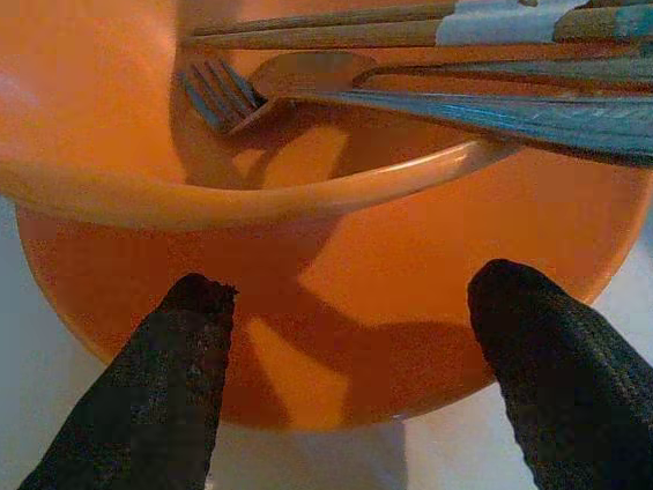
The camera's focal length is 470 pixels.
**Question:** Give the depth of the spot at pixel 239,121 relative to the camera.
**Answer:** 16.0 cm.

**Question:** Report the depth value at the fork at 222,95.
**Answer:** 16.1 cm.

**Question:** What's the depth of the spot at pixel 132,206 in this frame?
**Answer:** 7.1 cm.

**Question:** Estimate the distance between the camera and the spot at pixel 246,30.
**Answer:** 14.1 cm.

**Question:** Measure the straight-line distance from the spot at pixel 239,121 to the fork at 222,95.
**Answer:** 1.1 cm.

